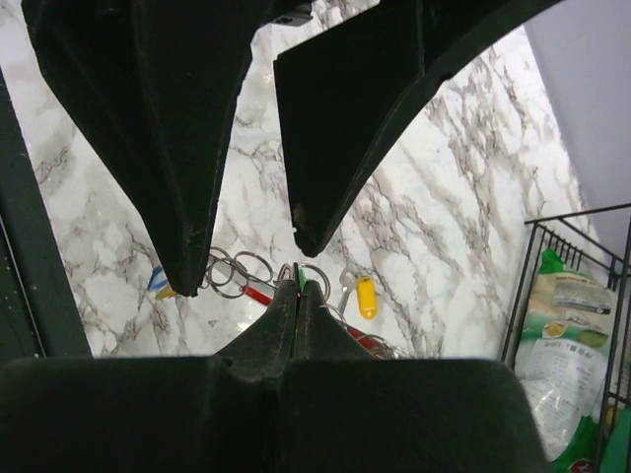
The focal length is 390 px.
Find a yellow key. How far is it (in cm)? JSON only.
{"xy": [367, 295], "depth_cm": 44.7}
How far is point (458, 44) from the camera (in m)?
0.095
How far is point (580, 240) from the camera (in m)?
0.588
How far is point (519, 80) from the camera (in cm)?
59.6
